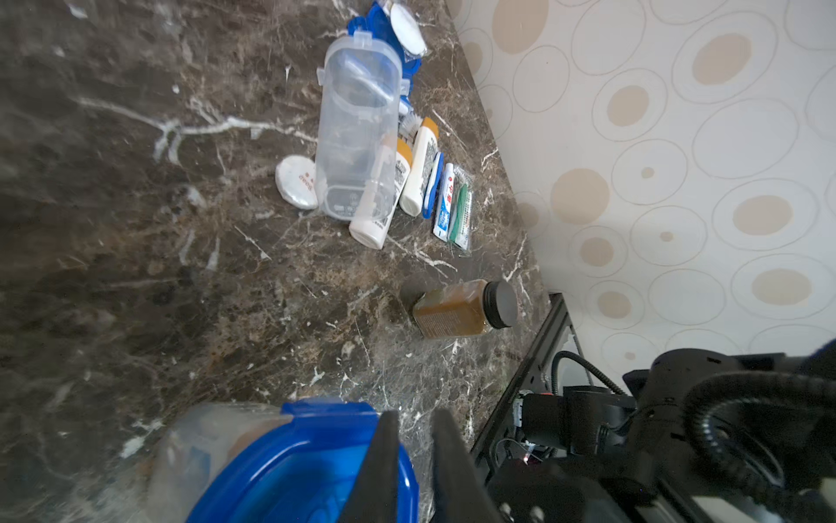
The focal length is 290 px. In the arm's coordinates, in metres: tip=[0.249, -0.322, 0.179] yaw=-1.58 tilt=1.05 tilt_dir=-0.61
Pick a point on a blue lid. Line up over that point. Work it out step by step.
Blue lid: pixel (298, 466)
Spot straight below the gripper: (365, 417)
Gap right in the image ≈ -0.028 m
Gap up in the image ≈ -0.008 m
Image right, in the arm's axes = (cos(yaw), sin(yaw)) = (cos(-1.58), sin(-1.58)) = (-0.009, -1.000)
Image up, in the arm's axes = (-sin(yaw), cos(yaw)) = (1.000, -0.009)
Move = gap right × image right + gap up × image up = -0.028 × (-0.009, -1.000) + (-0.008) × (1.000, -0.009) = (-0.008, 0.028) m
New position = tip + move = (0.249, -0.322) + (-0.008, 0.028) = (0.241, -0.294) m
Distance to move = √((-0.008)² + 0.028²) = 0.029 m
Lined up before moving (within 0.02 m)? 0.029 ≥ 0.02, so no
